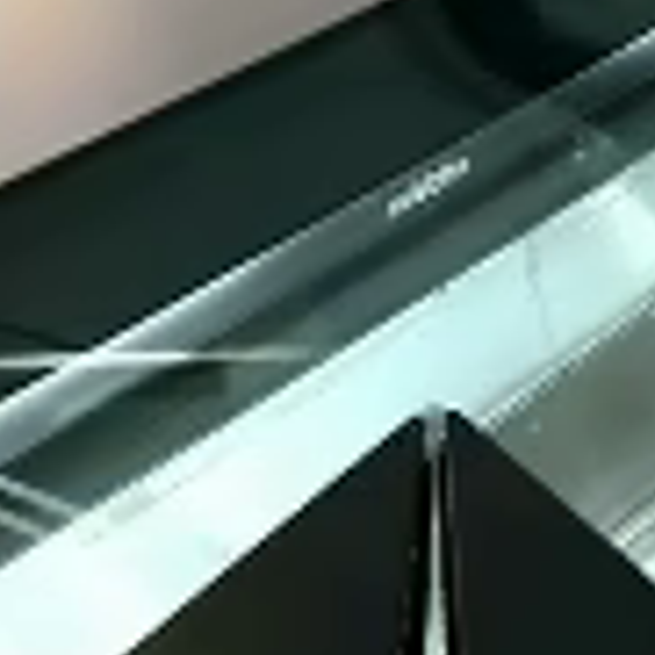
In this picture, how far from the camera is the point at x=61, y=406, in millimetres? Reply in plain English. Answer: The point at x=61, y=406 appears at a camera distance of 379mm.
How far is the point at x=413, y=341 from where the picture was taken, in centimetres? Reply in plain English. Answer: The depth of the point at x=413, y=341 is 42.0cm.
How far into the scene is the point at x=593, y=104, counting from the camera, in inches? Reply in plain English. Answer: The depth of the point at x=593, y=104 is 18.4in.
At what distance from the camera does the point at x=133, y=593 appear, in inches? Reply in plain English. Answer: The distance between the lens and the point at x=133, y=593 is 14.9in.
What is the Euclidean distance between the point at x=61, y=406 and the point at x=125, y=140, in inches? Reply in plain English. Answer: A straight line from the point at x=61, y=406 to the point at x=125, y=140 would be 2.3in long.
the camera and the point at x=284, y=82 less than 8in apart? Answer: no
